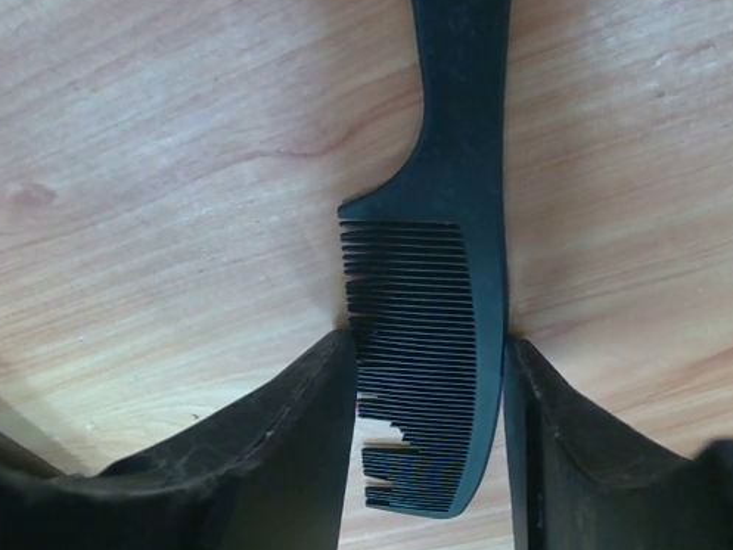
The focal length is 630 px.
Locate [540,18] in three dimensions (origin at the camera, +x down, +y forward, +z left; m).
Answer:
(-0.041, 0.098, -0.028)

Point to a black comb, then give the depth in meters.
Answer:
[462, 140], 0.112 meters

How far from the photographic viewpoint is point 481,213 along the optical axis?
121mm

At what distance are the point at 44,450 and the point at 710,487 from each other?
20.2 centimetres

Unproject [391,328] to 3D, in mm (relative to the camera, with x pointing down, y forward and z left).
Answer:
(12, 144, -6)

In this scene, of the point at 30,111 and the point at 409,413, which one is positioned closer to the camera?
the point at 30,111

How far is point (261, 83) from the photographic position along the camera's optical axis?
112 millimetres

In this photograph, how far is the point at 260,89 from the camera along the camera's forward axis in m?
0.113

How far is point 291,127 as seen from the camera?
117 millimetres

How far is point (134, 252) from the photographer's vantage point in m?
0.142

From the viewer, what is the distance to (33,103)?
122 mm

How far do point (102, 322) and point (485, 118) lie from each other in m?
0.103

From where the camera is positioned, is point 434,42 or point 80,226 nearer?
point 434,42

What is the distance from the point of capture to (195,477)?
2.77 inches

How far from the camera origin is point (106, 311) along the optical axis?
15.5 cm

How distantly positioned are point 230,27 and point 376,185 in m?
0.037

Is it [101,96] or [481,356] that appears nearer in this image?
[101,96]
